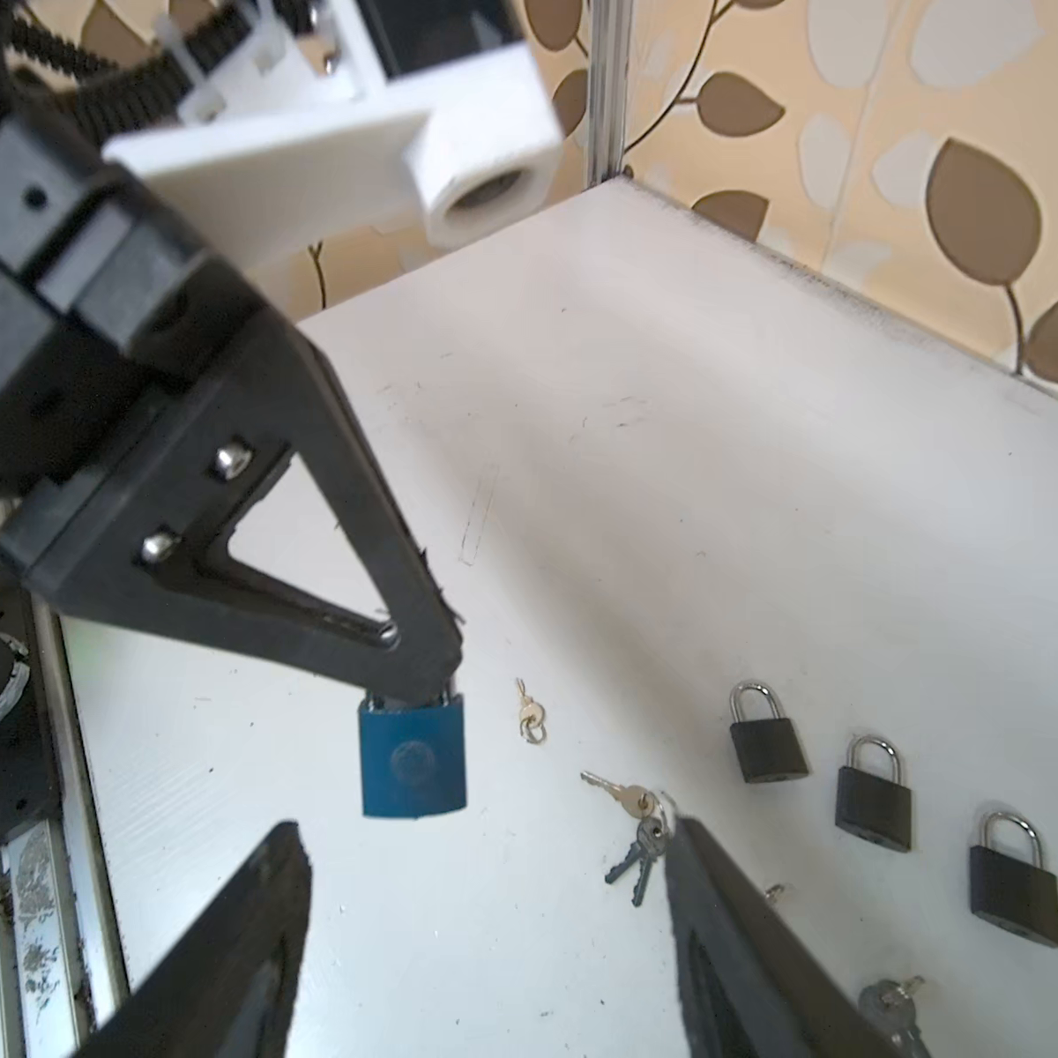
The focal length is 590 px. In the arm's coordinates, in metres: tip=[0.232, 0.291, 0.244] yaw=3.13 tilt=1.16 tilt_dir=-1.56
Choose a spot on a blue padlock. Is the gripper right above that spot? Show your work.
Blue padlock: at (413, 760)
Going straight down, the gripper lands at: (519, 977)
Error right in the picture ≈ -0.017 m
Error up in the picture ≈ 0.024 m
Picture right, in the arm's axes = (cos(yaw), sin(yaw)) = (cos(3.13), sin(3.13)) = (-1.000, 0.012)
Picture up, in the arm's axes = (-sin(yaw), cos(yaw)) = (-0.012, -1.000)
Move = error right × picture right + error up × picture up = -0.017 × (-1.000, 0.012) + 0.024 × (-0.012, -1.000) = (0.017, -0.024) m
Target = tip + move = (0.232, 0.291) + (0.017, -0.024) = (0.249, 0.267) m
Length of the move = √(0.017² + (-0.024)²) = 0.029 m
Lined up (within 0.02 m)? 0.029 ≥ 0.02, so no
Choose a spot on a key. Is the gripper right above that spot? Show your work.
Key: at (527, 720)
Going straight down, the gripper lands at: (519, 977)
Error right in the picture ≈ 0.011 m
Error up in the picture ≈ 0.113 m
Picture right, in the arm's axes = (cos(yaw), sin(yaw)) = (cos(3.13), sin(3.13)) = (-1.000, 0.012)
Picture up, in the arm's axes = (-sin(yaw), cos(yaw)) = (-0.012, -1.000)
Move = error right × picture right + error up × picture up = 0.011 × (-1.000, 0.012) + 0.113 × (-0.012, -1.000) = (-0.012, -0.113) m
Target = tip + move = (0.232, 0.291) + (-0.012, -0.113) = (0.220, 0.178) m
Length of the move = √((-0.012)² + (-0.113)²) = 0.114 m
Lined up (within 0.02 m)? 0.114 ≥ 0.02, so no
